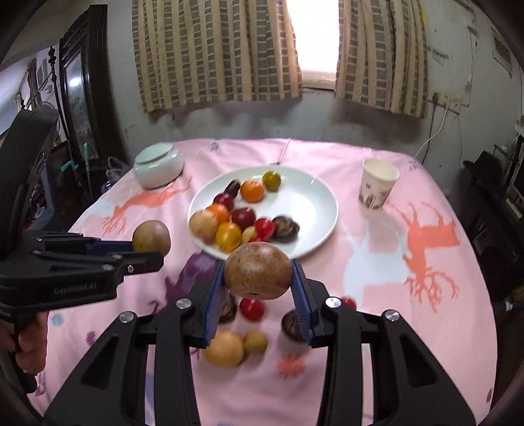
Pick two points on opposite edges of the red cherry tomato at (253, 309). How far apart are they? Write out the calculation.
Actual size ≈ 2.8 cm
Edge pixels: (239, 308), (264, 311)
Apparent size = sqrt((264 - 239)^2 + (311 - 308)^2) = 25 px
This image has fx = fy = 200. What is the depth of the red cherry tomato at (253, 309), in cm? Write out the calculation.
Depth = focal length * actual size / apparent size = 200 * 2.8 / 25 = 22.4 cm
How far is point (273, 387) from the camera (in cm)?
15.5
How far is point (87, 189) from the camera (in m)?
1.171
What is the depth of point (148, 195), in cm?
44.1
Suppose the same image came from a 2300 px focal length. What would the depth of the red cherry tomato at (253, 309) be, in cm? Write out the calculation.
Depth = focal length * actual size / apparent size = 2300 * 2.8 / 25 = 257.6 cm
